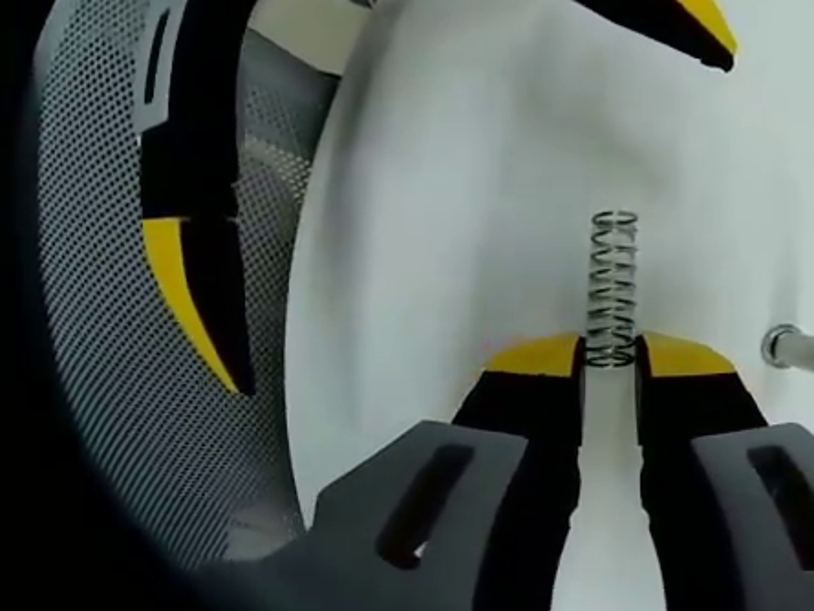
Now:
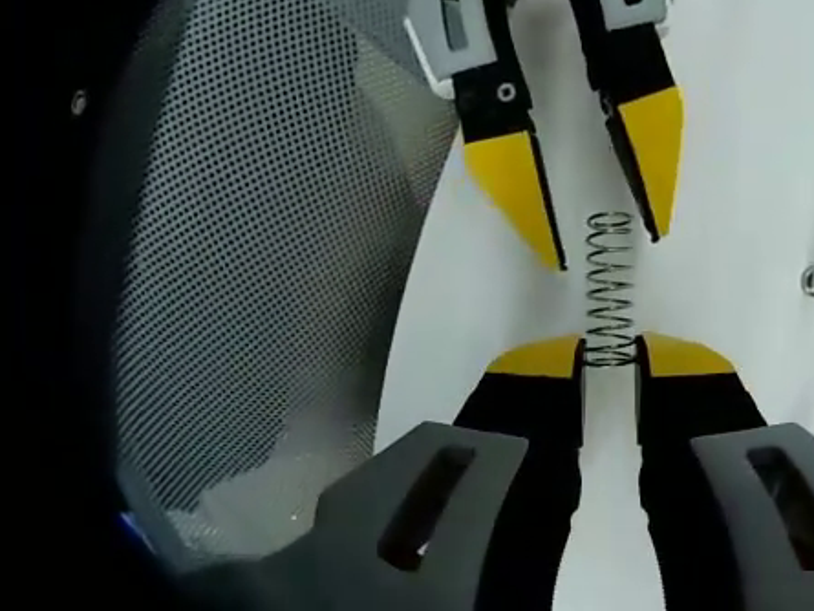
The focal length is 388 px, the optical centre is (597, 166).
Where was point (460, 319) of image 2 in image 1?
[336, 417]
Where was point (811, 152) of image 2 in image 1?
[763, 160]
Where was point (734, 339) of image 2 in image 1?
hidden
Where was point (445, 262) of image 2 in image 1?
[310, 352]
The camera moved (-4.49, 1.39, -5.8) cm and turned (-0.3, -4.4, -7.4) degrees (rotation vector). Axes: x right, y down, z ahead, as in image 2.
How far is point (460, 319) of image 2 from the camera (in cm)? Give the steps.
Same point in image 1: (336, 417)
Lens distortion: too large to triangulate
Estimated depth ≈ 17.7 cm
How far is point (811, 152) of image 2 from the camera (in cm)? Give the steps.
Same point in image 1: (763, 160)
Lens distortion: too large to triangulate
Estimated depth ≈ 19.6 cm
